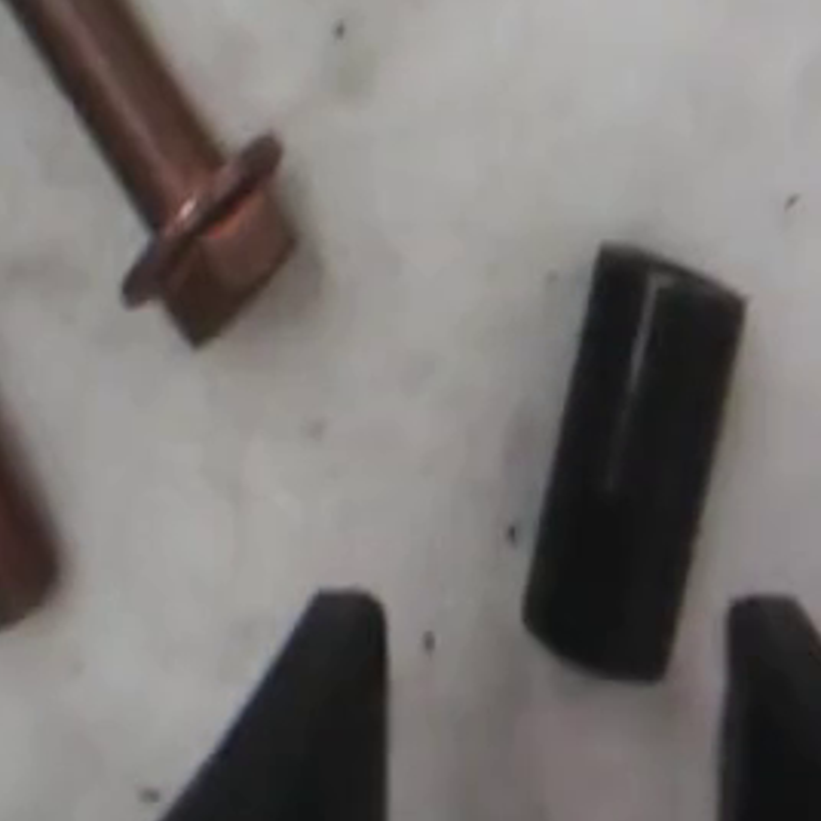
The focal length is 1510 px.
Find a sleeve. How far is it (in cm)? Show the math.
Pixel: (632, 461)
Edges: (587, 670), (675, 265)
Span in the image = √((675 - 587)² + (670 - 265)²) = 414 px
Actual span ≈ 4.2 cm
Depth = focal length × actual span / span in the image = 1510 × 4.2 / 414 = 15.3 cm
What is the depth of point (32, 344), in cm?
15.9
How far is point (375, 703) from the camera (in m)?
0.10
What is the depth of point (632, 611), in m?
0.15
